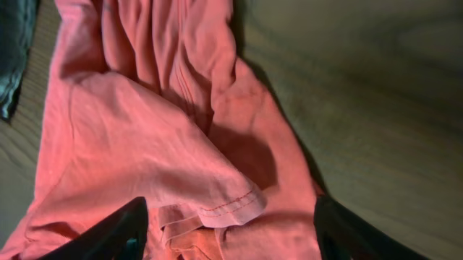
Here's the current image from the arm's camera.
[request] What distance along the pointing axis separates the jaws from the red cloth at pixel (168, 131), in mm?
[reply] Approx. 91 mm.
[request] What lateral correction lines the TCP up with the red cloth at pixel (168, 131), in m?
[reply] Left 0.047 m.
